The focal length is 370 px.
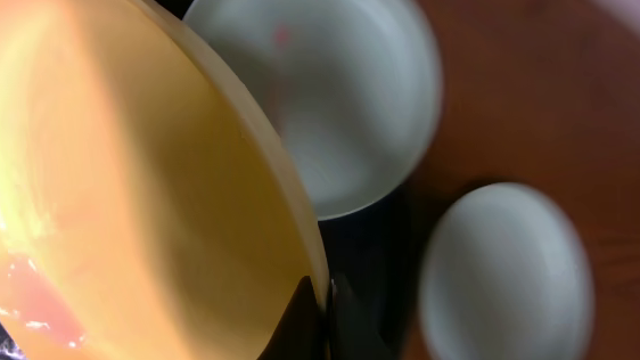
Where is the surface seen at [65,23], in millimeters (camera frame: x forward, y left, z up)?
(106, 76, 47)

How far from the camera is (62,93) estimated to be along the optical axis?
11.6cm

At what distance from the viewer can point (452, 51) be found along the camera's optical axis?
36.5 cm

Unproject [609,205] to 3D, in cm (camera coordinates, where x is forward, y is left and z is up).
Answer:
(42.6, -33.2, -2.9)

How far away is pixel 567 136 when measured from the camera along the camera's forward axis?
1.363 feet

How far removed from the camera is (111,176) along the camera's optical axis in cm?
11.8

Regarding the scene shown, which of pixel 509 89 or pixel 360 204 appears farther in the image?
pixel 509 89

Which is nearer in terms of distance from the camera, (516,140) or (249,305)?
(249,305)

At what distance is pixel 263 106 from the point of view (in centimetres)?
27.6

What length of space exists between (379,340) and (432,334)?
27.4 cm

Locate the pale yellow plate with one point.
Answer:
(101, 182)

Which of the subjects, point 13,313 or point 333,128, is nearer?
point 13,313

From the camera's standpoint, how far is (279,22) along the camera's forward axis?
286 millimetres

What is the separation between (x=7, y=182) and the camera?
0.141 meters

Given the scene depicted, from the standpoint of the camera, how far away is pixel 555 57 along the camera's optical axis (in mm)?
427

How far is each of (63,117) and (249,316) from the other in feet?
0.291

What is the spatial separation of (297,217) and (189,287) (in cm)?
4.9

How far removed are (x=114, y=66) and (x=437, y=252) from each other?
28.1cm
